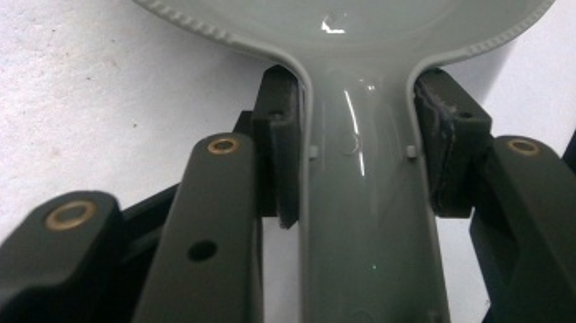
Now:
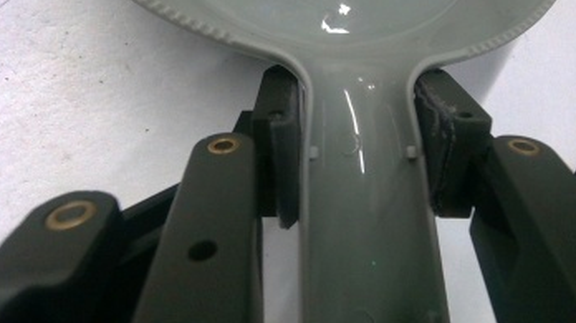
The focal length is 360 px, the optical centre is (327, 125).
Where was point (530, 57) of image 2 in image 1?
[515, 48]
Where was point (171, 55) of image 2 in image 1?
[158, 51]
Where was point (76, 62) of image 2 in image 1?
[64, 59]
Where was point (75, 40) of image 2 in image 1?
[62, 38]
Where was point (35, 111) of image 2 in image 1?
[23, 108]
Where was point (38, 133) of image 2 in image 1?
[27, 130]
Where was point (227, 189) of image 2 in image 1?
on the gripper
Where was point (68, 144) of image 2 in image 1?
[57, 141]
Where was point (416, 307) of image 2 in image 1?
on the gripper
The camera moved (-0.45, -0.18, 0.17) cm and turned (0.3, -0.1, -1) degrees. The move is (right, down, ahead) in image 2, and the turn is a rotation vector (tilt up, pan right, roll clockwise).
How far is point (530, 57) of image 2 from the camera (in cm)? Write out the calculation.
In image 1: (515, 48)
Lens distortion: small
Without the rotation = (515, 48) rotated by (-0.3, 0.1, 1) degrees = (517, 53)
Parallax in x = 517 - 530 = -13 px
Pixels from centre = 517 - 327 = 190 px
Depth = (focal length * move right - pixels from centre * move ahead) / parallax = (360 * (-0.45) - 190 * 0.17) / (-13) = (-162 - 32.3) / (-13) = -194.3 / (-13) = 14.9 cm
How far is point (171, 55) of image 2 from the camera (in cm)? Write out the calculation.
In image 1: (158, 51)
Lens distortion: small
Without the rotation = (158, 51) rotated by (-0.3, 0.1, 1) degrees = (160, 50)
Parallax in x = 160 - 171 = -11 px
Pixels from centre = 160 - 327 = -167 px
Depth = (focal length * move right - pixels from centre * move ahead) / parallax = (360 * (-0.45) - (-167) * 0.17) / (-11) = (-162 - (-28.39)) / (-11) = -133.61 / (-11) = 12.1 cm
